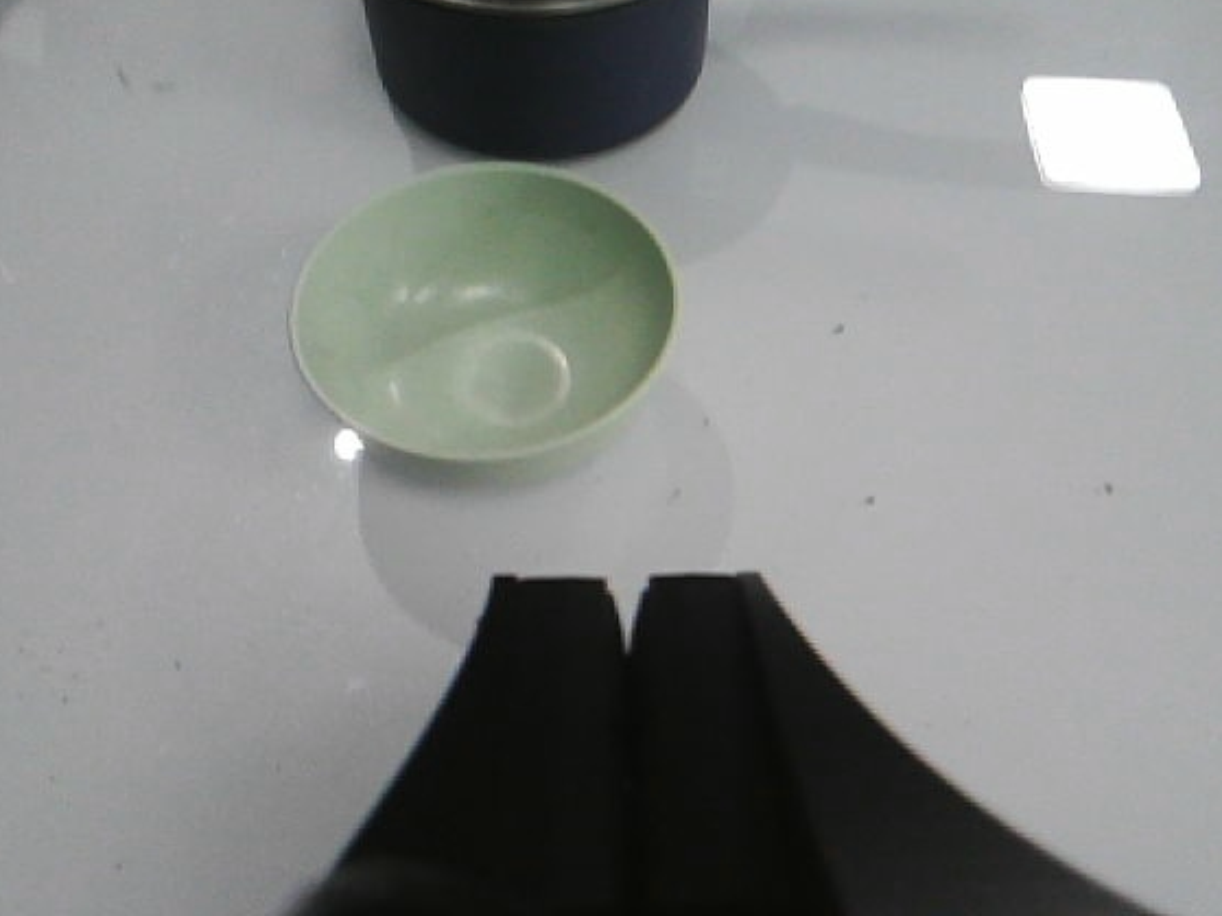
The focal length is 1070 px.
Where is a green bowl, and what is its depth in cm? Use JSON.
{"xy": [486, 313], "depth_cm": 44.6}
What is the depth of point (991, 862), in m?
0.07
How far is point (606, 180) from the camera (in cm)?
49.4
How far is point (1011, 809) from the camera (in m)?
0.33
